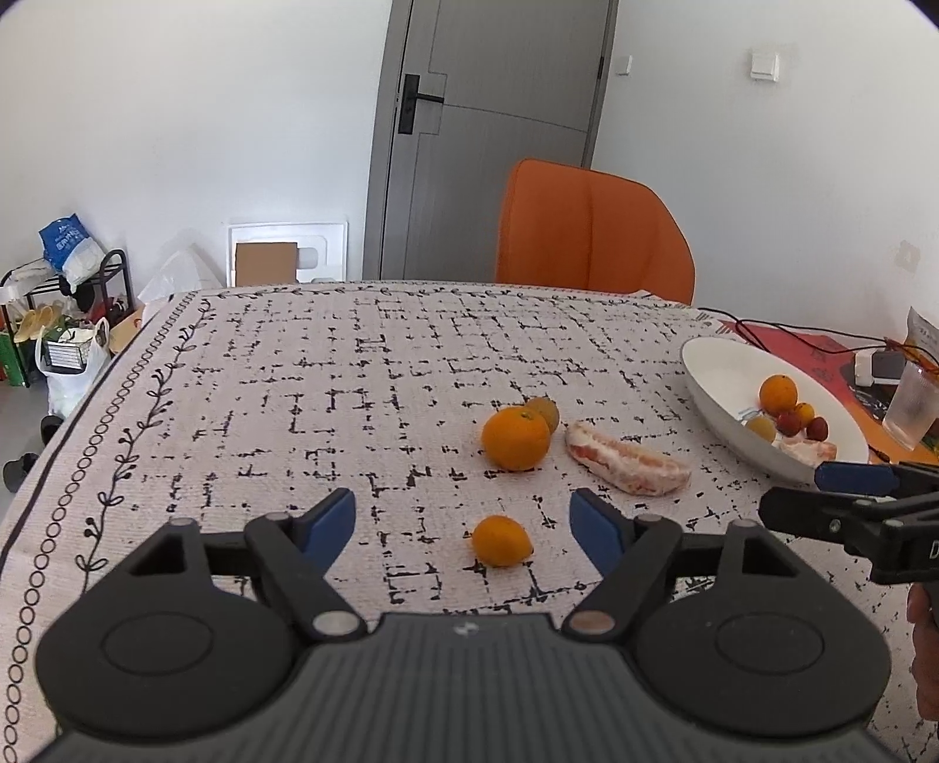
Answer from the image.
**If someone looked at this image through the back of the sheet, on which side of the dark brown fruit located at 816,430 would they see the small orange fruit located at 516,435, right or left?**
Right

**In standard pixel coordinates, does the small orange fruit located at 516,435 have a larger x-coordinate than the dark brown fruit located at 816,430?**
No

